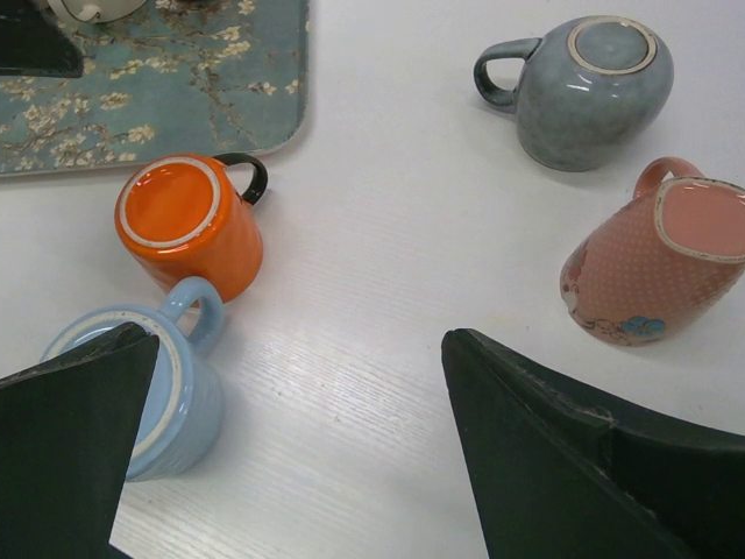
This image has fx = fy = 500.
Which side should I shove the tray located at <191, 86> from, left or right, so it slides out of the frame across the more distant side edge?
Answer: left
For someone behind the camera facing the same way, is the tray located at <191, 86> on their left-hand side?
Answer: yes
